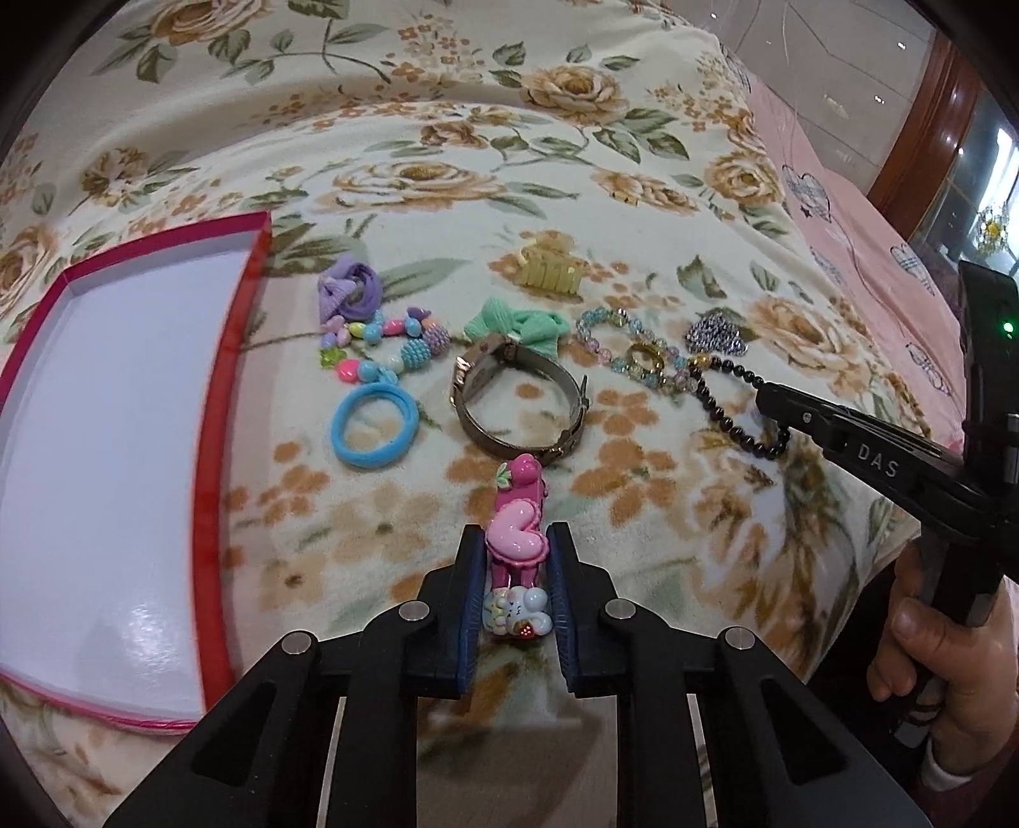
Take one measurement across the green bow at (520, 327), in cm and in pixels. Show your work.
Real span ≈ 4.6 cm
Endpoints: (474, 317), (561, 337)
Span in pixels = sqrt((561 - 474)^2 + (337 - 317)^2) = 89 px
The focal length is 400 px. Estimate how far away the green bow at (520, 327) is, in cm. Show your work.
Depth = focal length * real span / span in pixels = 400 * 4.6 / 89 = 20.7 cm
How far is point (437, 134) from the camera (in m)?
0.370
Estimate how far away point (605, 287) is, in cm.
24.1
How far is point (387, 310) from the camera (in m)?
0.195
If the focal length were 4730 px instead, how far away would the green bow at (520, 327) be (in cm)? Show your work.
Depth = focal length * real span / span in pixels = 4730 * 4.6 / 89 = 244.5 cm
